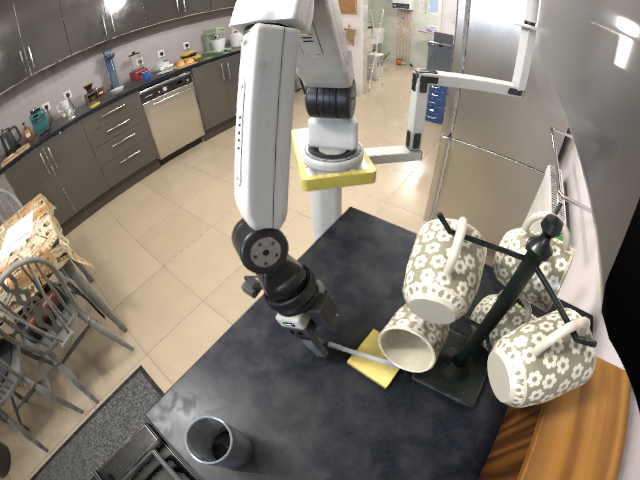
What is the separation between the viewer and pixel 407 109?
11.717 ft

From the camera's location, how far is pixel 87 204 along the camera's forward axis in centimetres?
220.7

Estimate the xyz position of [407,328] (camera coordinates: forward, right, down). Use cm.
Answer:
(35.4, 10.9, 11.0)

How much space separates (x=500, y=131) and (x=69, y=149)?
3.06m

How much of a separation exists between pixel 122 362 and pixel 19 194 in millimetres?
1710

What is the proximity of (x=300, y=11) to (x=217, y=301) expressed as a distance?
62.46 inches

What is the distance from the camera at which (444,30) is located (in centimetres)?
275.6

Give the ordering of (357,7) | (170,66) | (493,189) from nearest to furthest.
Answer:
1. (493,189)
2. (170,66)
3. (357,7)

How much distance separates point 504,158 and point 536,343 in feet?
4.84

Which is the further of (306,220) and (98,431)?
(306,220)

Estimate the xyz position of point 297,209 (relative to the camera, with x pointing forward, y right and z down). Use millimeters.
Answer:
(2149, -161, -219)

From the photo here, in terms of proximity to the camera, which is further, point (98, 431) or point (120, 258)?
point (120, 258)

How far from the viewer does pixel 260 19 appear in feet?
0.76

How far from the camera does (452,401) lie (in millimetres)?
371

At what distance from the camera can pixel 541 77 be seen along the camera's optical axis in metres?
0.97

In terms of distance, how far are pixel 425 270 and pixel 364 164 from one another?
396 mm

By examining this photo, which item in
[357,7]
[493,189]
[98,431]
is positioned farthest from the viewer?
[357,7]

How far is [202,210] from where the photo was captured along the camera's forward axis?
220.3cm

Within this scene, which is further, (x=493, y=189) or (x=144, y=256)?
(x=144, y=256)

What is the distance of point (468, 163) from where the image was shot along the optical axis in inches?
58.98

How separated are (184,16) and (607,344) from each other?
3.76 m

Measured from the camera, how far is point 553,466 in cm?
18.4

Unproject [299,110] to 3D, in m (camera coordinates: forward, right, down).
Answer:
(3.607, -0.262, -1.658)
